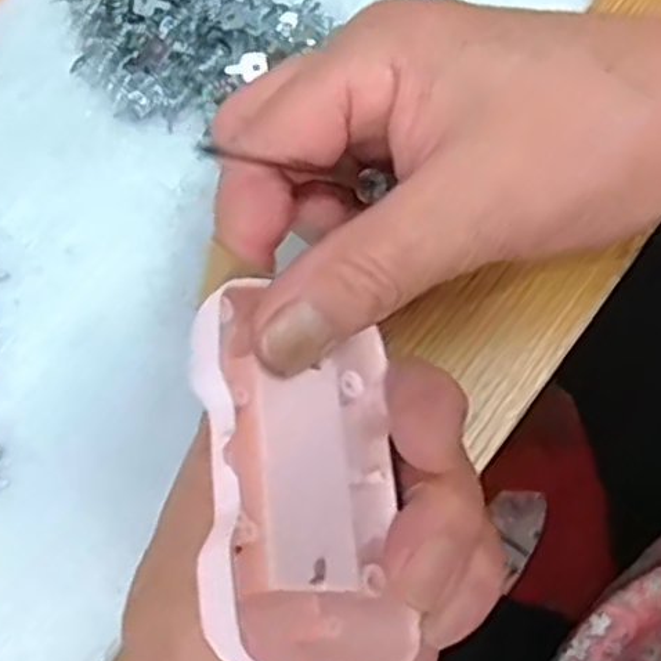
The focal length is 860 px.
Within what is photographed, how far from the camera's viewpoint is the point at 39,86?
0.31 m

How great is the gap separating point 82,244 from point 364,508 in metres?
0.15

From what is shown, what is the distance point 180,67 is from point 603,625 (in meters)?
0.26

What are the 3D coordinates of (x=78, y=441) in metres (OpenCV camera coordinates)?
(-0.083, 0.037, 0.278)

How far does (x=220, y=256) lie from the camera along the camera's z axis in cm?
20.5

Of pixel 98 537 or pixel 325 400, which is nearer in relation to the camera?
pixel 325 400

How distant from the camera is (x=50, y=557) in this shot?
0.881 feet

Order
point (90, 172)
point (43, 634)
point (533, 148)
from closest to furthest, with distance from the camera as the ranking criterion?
1. point (533, 148)
2. point (43, 634)
3. point (90, 172)

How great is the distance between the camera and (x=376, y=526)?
8.19 inches

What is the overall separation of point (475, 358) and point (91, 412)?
5.08 inches

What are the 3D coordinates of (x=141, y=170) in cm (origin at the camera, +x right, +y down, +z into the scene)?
(-6.8, -5.7, 29.9)

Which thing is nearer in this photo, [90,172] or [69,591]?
[69,591]

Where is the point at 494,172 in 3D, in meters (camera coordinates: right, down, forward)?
(0.035, -0.035, 0.190)

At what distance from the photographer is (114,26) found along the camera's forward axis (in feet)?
0.99

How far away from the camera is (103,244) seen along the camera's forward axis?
293 mm

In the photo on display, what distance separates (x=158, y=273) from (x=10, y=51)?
108 millimetres

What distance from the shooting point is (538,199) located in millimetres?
191

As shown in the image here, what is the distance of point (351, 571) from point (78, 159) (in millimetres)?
183

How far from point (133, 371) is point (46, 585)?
0.07 metres

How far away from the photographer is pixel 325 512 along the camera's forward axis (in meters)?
0.20

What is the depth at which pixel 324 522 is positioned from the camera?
0.20m

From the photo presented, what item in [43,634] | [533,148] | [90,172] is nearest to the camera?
[533,148]
